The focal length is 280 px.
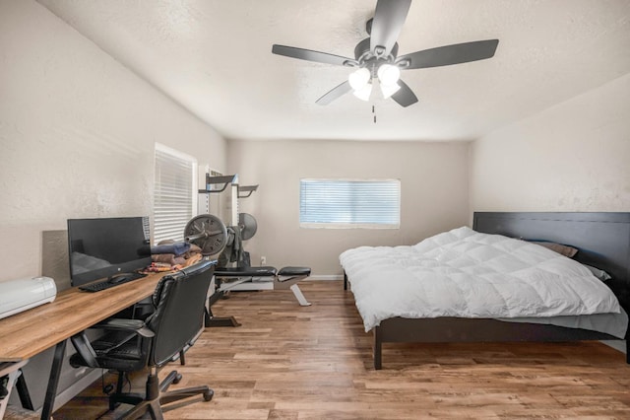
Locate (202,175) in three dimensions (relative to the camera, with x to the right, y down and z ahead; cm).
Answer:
(-142, -43, 359)

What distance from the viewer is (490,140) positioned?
4328 mm

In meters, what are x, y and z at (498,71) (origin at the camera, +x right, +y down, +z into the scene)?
(1.54, -1.16, 2.39)

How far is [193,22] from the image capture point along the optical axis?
1.77 m

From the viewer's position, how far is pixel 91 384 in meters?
2.03

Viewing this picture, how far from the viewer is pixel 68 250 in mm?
1728

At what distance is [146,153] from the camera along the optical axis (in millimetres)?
2625

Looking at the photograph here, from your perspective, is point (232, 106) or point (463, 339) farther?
point (232, 106)

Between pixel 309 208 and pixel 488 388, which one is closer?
pixel 488 388

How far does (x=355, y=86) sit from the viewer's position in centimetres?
180

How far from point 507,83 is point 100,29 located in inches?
128

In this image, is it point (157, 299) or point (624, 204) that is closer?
point (157, 299)

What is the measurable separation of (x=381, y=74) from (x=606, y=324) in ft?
8.43

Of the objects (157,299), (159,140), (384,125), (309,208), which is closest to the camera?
(157,299)

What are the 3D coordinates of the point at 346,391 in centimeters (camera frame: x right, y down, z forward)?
(21, 122, 191)

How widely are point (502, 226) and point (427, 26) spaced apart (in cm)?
307

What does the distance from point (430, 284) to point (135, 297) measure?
2.07 m

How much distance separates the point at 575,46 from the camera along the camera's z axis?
2018mm

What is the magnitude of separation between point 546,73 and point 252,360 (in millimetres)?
3440

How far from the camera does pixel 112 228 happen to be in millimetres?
1970

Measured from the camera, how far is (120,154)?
2297 millimetres

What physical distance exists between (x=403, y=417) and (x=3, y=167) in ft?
8.46

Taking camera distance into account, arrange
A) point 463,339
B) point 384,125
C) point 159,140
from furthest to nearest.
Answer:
point 384,125 → point 159,140 → point 463,339
